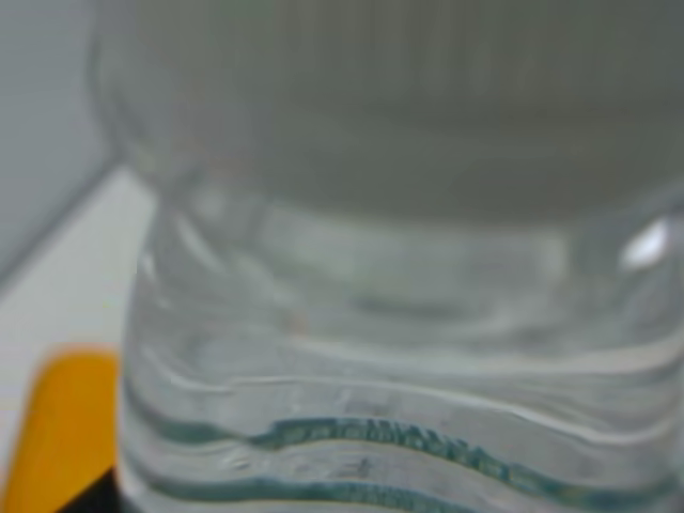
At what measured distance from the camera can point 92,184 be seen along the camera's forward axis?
1.505ft

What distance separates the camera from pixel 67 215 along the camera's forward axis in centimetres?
43.1

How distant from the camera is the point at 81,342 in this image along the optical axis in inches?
13.84

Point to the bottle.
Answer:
[406,322]
